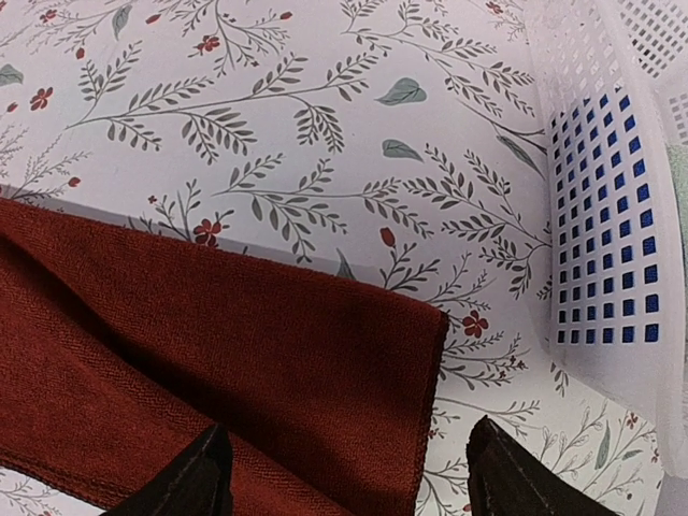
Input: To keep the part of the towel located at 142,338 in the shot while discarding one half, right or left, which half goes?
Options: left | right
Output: right
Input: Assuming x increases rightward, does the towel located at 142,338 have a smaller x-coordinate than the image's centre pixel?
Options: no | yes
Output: yes
